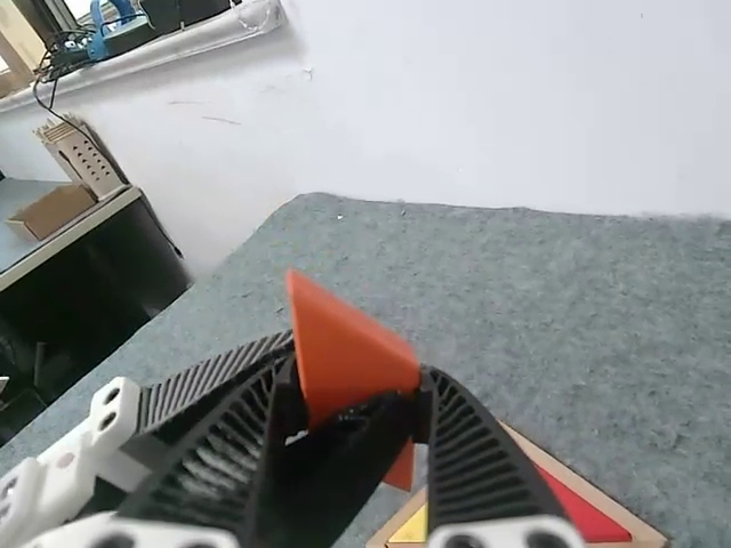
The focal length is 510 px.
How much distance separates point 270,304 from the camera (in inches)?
22.15

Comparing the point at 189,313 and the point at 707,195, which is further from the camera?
the point at 189,313

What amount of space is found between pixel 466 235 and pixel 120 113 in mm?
758

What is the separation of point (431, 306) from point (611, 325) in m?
0.153

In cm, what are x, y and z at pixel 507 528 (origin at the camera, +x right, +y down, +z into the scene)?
(1.9, 3.8, 7.7)

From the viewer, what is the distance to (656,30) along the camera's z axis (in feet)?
1.244

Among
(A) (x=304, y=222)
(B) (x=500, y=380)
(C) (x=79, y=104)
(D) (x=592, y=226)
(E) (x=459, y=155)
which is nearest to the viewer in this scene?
(B) (x=500, y=380)

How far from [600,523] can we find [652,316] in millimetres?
167

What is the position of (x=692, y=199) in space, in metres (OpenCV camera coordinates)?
(0.270, -0.065, 0.443)

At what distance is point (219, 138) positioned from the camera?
0.821 metres

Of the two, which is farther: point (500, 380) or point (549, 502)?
point (500, 380)

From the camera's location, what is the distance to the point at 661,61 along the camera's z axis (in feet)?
1.280

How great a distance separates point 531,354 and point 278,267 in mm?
331

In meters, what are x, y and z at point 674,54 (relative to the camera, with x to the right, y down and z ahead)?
(0.220, -0.164, 0.382)

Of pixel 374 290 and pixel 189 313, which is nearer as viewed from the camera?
pixel 374 290

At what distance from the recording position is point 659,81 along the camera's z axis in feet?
1.313

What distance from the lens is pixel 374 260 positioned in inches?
22.03

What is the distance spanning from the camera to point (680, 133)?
1.362 ft

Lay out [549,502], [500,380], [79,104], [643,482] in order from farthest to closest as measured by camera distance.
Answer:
[79,104], [500,380], [643,482], [549,502]

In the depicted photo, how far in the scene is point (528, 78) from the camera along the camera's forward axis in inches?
18.11

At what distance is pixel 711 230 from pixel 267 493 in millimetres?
460

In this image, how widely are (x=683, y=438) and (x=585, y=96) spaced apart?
0.284m

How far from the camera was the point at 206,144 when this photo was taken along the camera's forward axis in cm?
85.6
